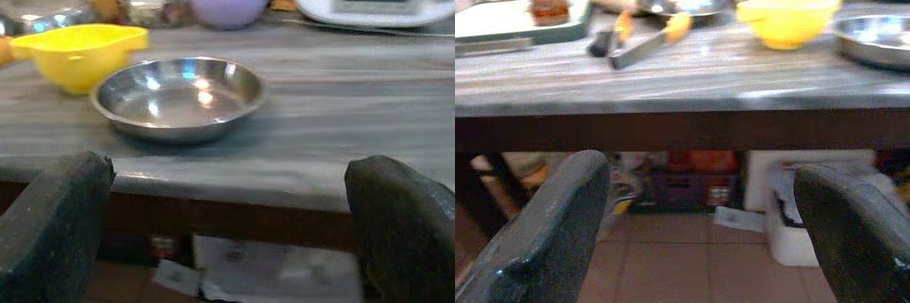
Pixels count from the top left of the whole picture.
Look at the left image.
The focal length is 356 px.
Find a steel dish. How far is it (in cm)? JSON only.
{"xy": [175, 97], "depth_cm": 36.5}
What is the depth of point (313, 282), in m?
0.72
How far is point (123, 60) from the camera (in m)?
0.37
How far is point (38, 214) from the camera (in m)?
0.07
